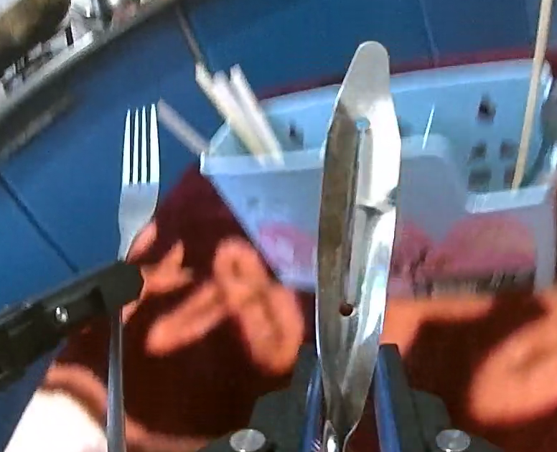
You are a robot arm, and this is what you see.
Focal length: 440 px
Compute the depth difference, the spot at x=159, y=49 minus the spot at x=233, y=272. [millimeters] Format: JSON
=> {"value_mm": 327}
Can you tell how far the spot at x=0, y=344 is from the camera? [millimeters] Format: JSON
=> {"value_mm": 121}
What's the straight distance from the spot at x=273, y=79 over to the spot at x=0, y=344? [millimeters] Format: JSON
=> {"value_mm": 732}
